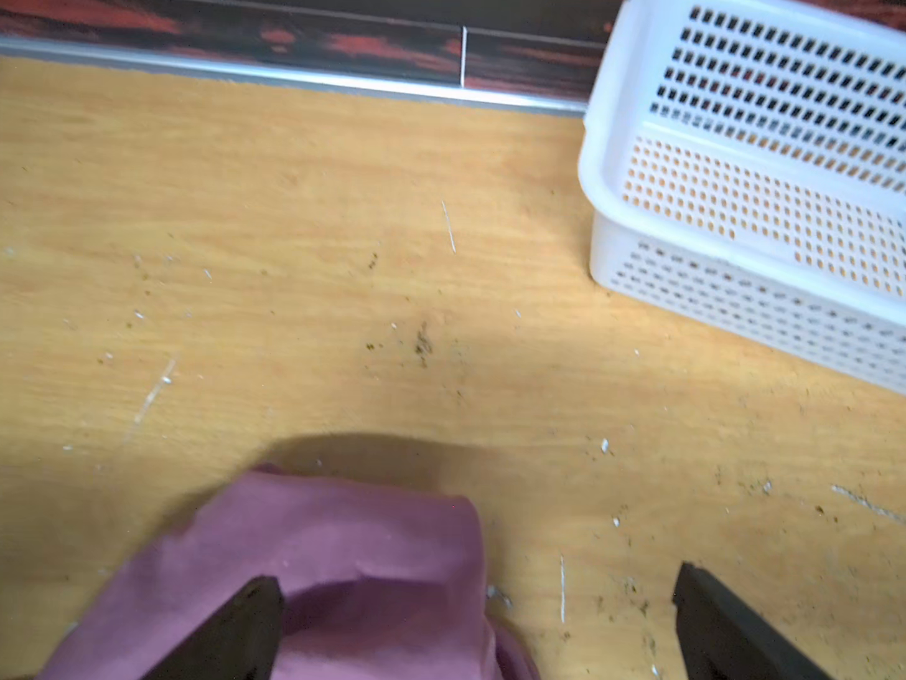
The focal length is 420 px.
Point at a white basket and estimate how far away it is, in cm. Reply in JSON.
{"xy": [819, 164], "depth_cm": 38.9}
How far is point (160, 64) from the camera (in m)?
0.402
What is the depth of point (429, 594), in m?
0.182
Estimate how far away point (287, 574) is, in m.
0.184
